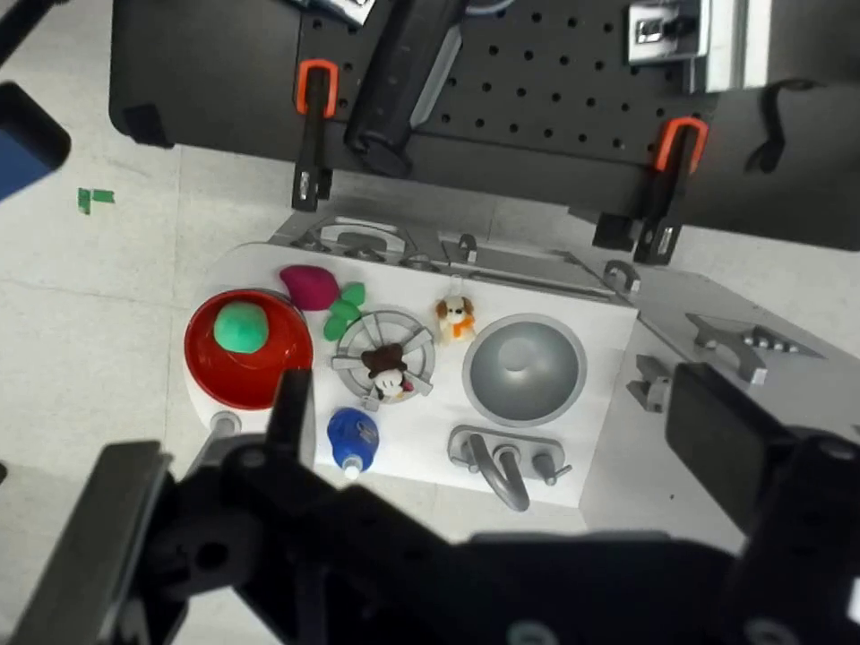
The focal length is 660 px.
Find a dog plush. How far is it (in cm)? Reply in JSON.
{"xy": [454, 307], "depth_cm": 85.2}
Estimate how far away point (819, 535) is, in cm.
8.9
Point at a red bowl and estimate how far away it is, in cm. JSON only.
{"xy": [236, 377], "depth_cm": 88.9}
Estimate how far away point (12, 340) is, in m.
1.441
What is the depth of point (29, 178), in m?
0.294
